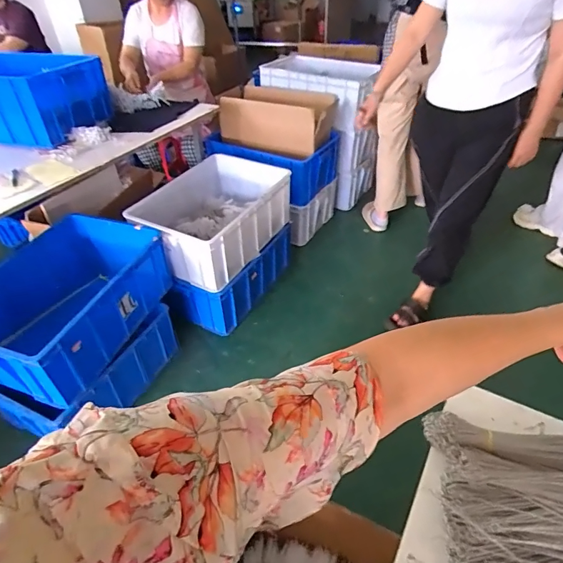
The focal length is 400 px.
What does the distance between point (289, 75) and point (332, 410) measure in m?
2.096

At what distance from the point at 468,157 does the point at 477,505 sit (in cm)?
125.0

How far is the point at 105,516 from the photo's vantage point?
0.614ft

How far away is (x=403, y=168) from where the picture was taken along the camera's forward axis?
2168 mm

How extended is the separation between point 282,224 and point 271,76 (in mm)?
903

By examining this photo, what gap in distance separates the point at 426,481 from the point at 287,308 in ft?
4.661

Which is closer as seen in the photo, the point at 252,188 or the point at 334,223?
the point at 252,188

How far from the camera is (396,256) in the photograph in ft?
6.114

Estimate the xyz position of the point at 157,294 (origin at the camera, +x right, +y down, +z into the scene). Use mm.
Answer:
(-482, 51, 1554)

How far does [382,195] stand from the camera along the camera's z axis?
2210 millimetres

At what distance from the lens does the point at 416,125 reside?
6.276ft

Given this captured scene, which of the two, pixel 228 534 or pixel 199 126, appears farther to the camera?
pixel 199 126

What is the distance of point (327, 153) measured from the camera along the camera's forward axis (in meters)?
1.954

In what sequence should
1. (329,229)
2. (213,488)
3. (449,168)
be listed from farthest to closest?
(329,229) → (449,168) → (213,488)

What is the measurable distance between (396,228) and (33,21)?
216.6 centimetres

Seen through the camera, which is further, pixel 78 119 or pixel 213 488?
pixel 78 119

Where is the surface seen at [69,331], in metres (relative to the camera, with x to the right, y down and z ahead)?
(-0.609, 0.143, 1.149)

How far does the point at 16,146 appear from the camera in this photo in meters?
1.507

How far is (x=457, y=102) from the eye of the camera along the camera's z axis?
133.5 cm

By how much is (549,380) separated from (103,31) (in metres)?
2.914

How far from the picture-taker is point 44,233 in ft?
4.859

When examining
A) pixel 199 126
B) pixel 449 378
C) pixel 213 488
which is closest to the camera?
pixel 213 488

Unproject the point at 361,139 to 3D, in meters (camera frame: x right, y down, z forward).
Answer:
(0.443, -0.782, 2.204)
